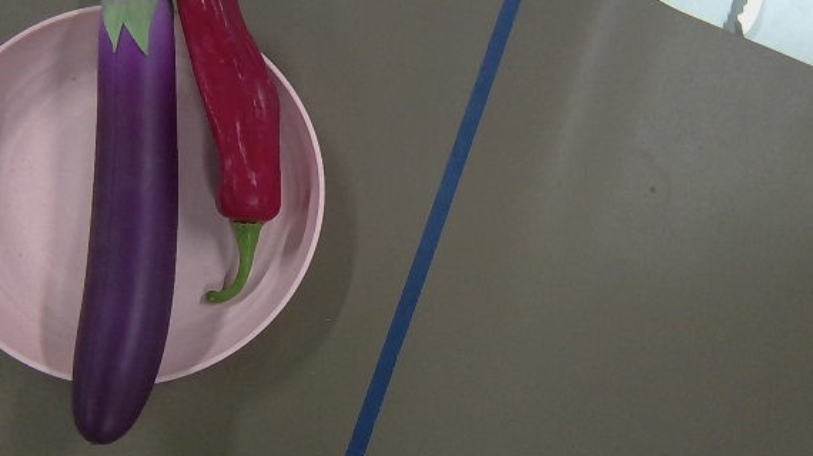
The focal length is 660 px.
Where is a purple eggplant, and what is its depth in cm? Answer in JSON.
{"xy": [130, 275], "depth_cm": 31.3}
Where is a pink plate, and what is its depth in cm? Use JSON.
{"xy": [16, 127], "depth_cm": 36.0}
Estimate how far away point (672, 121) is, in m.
0.412
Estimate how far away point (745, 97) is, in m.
0.419
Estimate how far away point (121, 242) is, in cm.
31.4
